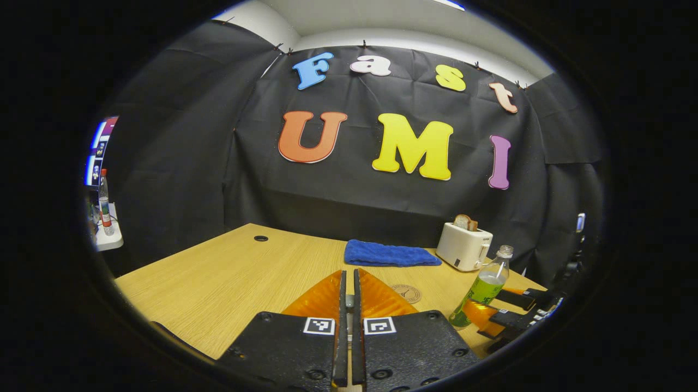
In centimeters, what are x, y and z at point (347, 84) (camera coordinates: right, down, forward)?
(-0.7, -66.0, 69.1)

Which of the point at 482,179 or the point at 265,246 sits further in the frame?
the point at 482,179

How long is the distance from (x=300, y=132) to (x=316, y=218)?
17.51 inches

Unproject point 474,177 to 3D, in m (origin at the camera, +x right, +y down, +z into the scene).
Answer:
(0.541, -0.112, 0.604)

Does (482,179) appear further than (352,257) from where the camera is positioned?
Yes

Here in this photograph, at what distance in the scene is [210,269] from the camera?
285 millimetres

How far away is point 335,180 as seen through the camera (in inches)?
26.78

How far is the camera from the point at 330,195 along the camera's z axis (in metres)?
0.68

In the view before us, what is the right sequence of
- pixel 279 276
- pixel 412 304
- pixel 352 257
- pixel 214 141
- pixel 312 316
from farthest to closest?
pixel 214 141 → pixel 352 257 → pixel 279 276 → pixel 412 304 → pixel 312 316

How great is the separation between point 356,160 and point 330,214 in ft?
0.86

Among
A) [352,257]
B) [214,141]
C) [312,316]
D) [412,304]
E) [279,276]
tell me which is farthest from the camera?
[214,141]

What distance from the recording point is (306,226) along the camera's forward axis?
2.309 ft

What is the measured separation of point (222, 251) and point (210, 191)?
42.7 cm

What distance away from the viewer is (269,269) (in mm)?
375

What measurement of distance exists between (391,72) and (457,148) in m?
0.55

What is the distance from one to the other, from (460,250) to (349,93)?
88.2 cm

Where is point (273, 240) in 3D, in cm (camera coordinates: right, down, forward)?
(-27.6, 16.7, 57.8)

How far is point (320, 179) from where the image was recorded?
27.01 inches

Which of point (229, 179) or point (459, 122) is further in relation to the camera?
point (229, 179)

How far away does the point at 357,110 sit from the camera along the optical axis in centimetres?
69.0

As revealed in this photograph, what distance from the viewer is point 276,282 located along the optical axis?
326mm

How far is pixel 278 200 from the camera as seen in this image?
0.70 meters

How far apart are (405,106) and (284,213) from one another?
760 millimetres
